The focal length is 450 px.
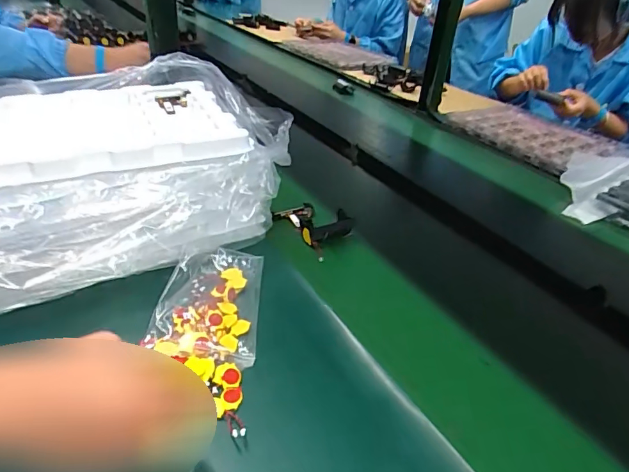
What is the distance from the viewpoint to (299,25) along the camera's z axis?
6.165 ft

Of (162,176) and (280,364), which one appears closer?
(280,364)

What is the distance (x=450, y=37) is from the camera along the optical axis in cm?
109.7

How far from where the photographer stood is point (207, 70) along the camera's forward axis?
70.6cm

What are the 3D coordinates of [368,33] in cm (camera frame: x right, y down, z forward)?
(23.1, -87.0, 192.6)

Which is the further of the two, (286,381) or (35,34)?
(35,34)

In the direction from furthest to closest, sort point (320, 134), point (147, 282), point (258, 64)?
1. point (258, 64)
2. point (320, 134)
3. point (147, 282)

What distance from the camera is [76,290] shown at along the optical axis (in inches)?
21.46

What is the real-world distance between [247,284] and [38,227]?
234mm

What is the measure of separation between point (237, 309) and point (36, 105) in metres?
0.408

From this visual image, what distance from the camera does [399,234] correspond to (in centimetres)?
71.7

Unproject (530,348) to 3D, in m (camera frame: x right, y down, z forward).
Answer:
(0.262, 0.137, 0.551)

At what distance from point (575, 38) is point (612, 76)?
13.7 cm

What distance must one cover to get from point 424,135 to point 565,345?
0.699m

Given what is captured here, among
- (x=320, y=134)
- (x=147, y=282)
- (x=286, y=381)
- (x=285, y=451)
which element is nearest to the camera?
(x=285, y=451)

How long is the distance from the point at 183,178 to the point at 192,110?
14.6 centimetres

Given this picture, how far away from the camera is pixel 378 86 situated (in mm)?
1331

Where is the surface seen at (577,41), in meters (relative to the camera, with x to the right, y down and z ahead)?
(0.681, -0.503, 1.163)

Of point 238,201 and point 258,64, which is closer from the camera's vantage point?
point 238,201

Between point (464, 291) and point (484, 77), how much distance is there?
4.167 ft

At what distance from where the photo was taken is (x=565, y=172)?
2.724 feet

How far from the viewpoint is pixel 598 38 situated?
3.679ft

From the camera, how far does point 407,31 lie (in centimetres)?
181.5
